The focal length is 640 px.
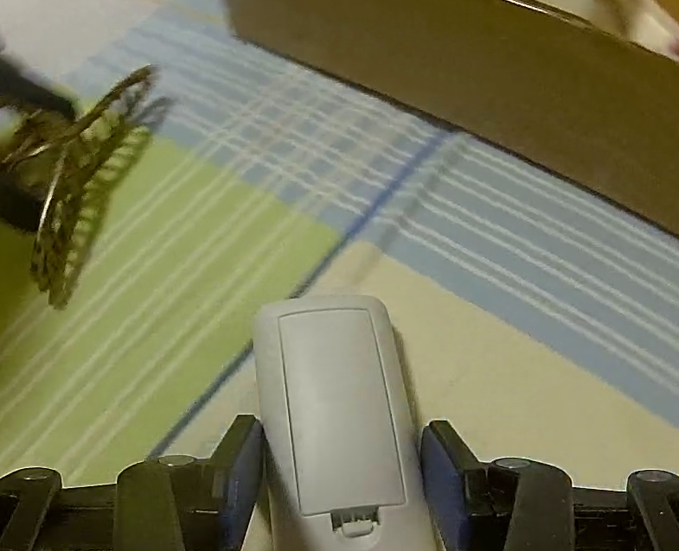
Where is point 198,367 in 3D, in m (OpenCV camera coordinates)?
(-0.042, 0.027, 0.188)

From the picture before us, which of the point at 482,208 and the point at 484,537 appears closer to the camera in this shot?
the point at 484,537

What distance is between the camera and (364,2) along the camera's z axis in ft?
0.719

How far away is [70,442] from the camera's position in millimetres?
175

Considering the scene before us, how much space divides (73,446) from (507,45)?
0.594 feet

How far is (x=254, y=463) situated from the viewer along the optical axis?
0.411 feet

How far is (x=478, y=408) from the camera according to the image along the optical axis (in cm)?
17.2

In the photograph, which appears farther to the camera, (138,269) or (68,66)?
(68,66)

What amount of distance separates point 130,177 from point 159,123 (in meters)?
0.031

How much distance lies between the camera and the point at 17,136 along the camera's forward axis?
0.792ft

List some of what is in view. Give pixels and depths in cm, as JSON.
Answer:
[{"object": "white remote control", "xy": [345, 443], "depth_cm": 13.6}]

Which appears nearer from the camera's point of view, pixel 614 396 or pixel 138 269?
pixel 614 396

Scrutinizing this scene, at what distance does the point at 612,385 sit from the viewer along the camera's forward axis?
17.2 cm

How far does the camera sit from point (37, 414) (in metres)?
0.181

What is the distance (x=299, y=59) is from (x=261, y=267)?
0.108 meters

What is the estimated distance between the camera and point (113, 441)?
0.175m

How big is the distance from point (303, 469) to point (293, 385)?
21 millimetres

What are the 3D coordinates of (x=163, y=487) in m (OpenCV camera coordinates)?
(-0.025, 0.030, 0.085)
